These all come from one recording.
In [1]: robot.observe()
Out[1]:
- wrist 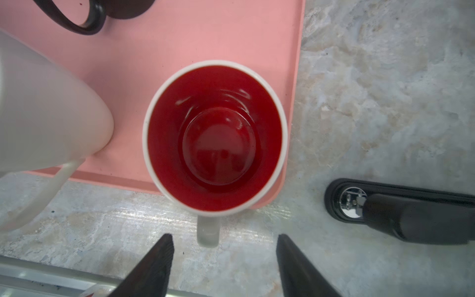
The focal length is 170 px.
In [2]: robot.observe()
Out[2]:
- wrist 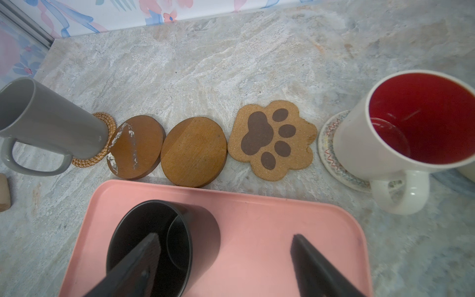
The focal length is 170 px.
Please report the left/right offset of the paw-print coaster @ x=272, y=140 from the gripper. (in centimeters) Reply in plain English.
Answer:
Laterally, the paw-print coaster @ x=272, y=140 lies away from the gripper tips by 7.2 centimeters to the right.
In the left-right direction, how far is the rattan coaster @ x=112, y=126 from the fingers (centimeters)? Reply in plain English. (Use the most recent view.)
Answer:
The off-center distance of the rattan coaster @ x=112, y=126 from the gripper centerline is 21.1 centimeters to the left.
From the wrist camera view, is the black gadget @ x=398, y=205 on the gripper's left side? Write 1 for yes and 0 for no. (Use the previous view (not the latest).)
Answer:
0
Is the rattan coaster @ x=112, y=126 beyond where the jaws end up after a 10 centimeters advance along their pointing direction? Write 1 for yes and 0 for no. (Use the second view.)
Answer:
1
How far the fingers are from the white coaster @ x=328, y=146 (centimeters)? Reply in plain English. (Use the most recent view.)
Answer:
Measured from the fingertips, the white coaster @ x=328, y=146 is 19.6 centimeters away.
